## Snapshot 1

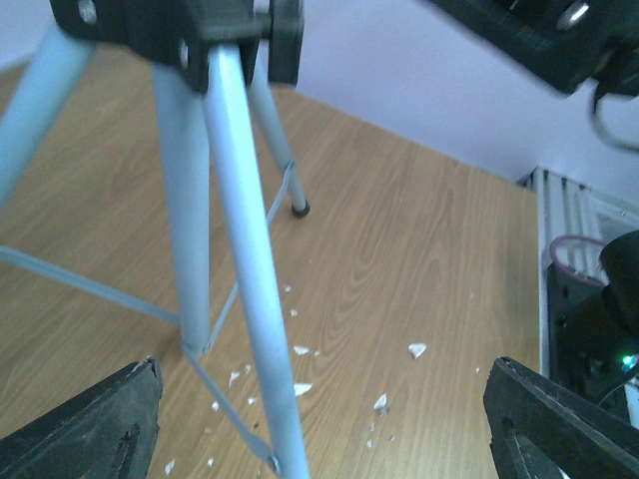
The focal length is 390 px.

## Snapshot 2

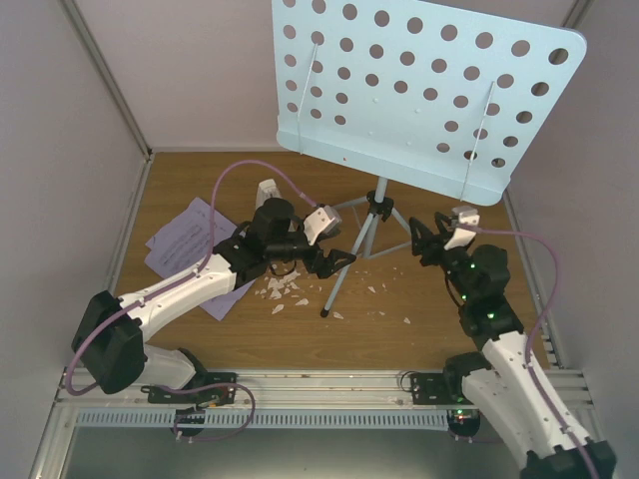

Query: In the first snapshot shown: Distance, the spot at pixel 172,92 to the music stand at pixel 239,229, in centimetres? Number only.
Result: 5.6
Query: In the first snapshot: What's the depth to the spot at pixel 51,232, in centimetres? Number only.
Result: 35.6
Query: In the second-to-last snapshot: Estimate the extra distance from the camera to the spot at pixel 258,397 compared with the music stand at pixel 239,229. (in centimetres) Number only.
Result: 18.5
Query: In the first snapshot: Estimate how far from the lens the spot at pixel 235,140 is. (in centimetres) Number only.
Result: 11.0
